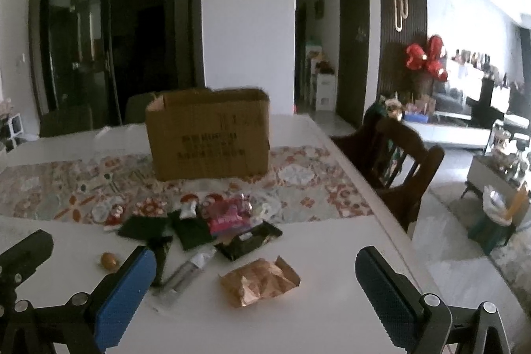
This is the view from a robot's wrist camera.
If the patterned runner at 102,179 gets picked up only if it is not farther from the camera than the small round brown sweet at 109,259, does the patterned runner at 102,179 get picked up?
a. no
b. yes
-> a
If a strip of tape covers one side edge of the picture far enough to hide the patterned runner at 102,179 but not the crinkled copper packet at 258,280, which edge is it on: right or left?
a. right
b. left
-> b
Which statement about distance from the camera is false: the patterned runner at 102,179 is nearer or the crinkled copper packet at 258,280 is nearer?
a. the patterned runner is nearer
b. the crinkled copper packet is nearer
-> a
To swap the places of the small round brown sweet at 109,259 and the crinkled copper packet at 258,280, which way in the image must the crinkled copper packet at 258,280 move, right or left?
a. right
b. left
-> b
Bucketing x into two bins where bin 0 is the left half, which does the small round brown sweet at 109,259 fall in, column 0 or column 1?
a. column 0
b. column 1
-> a
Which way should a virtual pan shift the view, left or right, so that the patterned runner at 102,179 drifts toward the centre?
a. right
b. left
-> b
